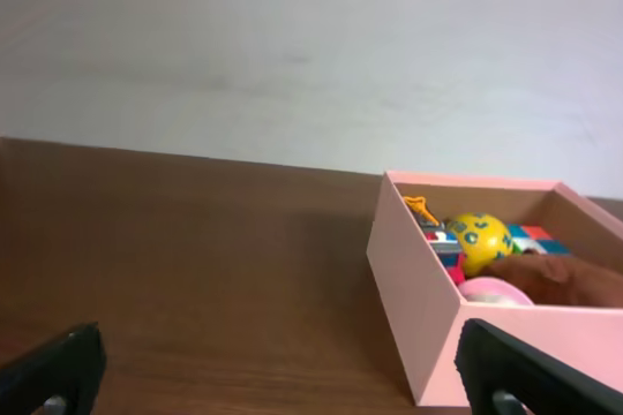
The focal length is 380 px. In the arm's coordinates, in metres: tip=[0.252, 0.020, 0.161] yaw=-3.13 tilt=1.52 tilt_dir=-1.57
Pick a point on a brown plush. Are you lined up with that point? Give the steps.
Brown plush: at (561, 280)
Spot straight below the gripper: below the image
Gap right in the image ≈ 0.226 m
Gap up in the image ≈ 0.160 m
Image right, in the arm's axes = (cos(yaw), sin(yaw)) = (cos(-3.13), sin(-3.13)) = (-1.000, -0.012)
Image up, in the arm's axes = (-sin(yaw), cos(yaw)) = (0.012, -1.000)
Move = gap right * image right + gap up * image up = 0.226 * (-1.000, -0.012) + 0.160 * (0.012, -1.000) = (-0.224, -0.163) m
New position = tip + move = (0.252, 0.020) + (-0.224, -0.163) = (0.028, -0.143) m
Distance to move = sqrt((-0.224)^2 + (-0.163)^2) = 0.277 m
Lined up (within 0.02 m)? 0.277 >= 0.02, so no
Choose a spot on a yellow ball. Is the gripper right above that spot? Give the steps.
Yellow ball: at (481, 232)
Spot straight below the gripper: below the image
Gap right in the image ≈ 0.197 m
Gap up in the image ≈ 0.234 m
Image right, in the arm's axes = (cos(yaw), sin(yaw)) = (cos(-3.13), sin(-3.13)) = (-1.000, -0.012)
Image up, in the arm's axes = (-sin(yaw), cos(yaw)) = (0.012, -1.000)
Move = gap right * image right + gap up * image up = 0.197 * (-1.000, -0.012) + 0.234 * (0.012, -1.000) = (-0.194, -0.236) m
New position = tip + move = (0.252, 0.020) + (-0.194, -0.236) = (0.058, -0.216) m
Distance to move = sqrt((-0.194)^2 + (-0.236)^2) = 0.306 m
Lined up (within 0.02 m)? 0.306 >= 0.02, so no
